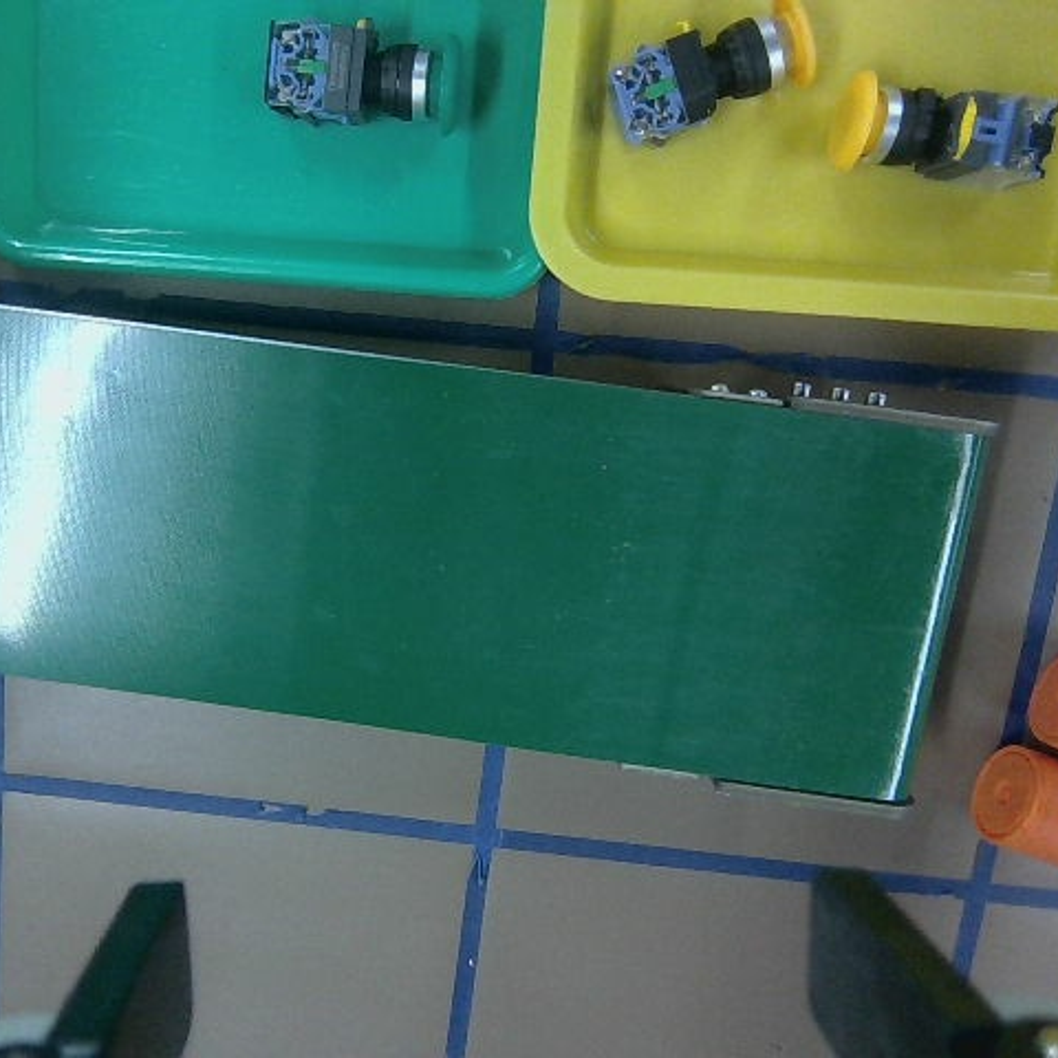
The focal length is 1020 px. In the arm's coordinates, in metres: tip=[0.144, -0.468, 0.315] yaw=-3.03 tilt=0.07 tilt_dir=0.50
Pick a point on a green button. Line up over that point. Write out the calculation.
Green button: pixel (360, 76)
Spot straight below the gripper: (491, 600)
Gap right in the picture: about -0.050 m
Gap up in the picture: about 0.210 m
Picture right, in the arm's axes = (cos(yaw), sin(yaw)) = (cos(-3.03), sin(-3.03)) = (-0.994, -0.111)
Picture up, in the arm's axes = (-sin(yaw), cos(yaw)) = (0.111, -0.994)
Move = gap right * picture right + gap up * picture up = -0.050 * (-0.994, -0.111) + 0.210 * (0.111, -0.994) = (0.073, -0.203) m
New position = tip + move = (0.144, -0.468) + (0.073, -0.203) = (0.217, -0.671) m
Distance to move = sqrt(0.073^2 + (-0.203)^2) = 0.216 m
Lined up already (within 0.02 m)? 0.216 >= 0.02, so no
